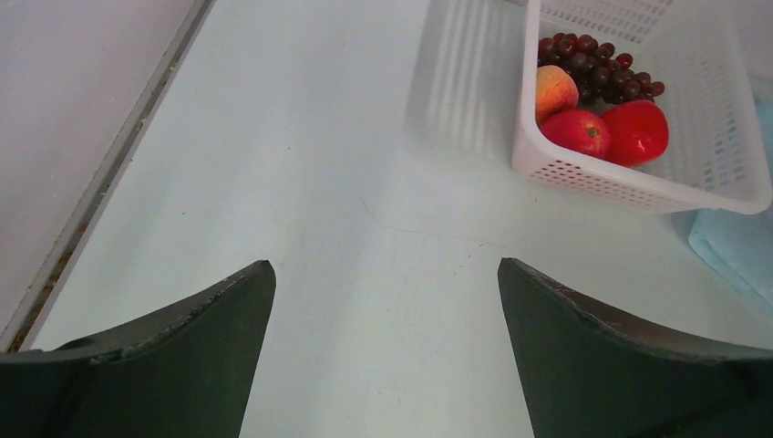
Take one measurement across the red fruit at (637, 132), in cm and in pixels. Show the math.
Actual size: about 6.3 cm
Edges: (610, 135), (668, 130)
Size in the image = sqrt((668 - 610)^2 + (135 - 130)^2) = 58 px
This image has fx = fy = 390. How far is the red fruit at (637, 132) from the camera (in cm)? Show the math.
Depth = focal length * actual size / size in the image = 390 * 6.3 / 58 = 42.4 cm
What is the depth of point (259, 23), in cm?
47.6
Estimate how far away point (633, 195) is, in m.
0.415
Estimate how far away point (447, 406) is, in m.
0.352
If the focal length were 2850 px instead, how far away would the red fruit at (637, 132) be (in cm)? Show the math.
Depth = focal length * actual size / size in the image = 2850 * 6.3 / 58 = 309.6 cm
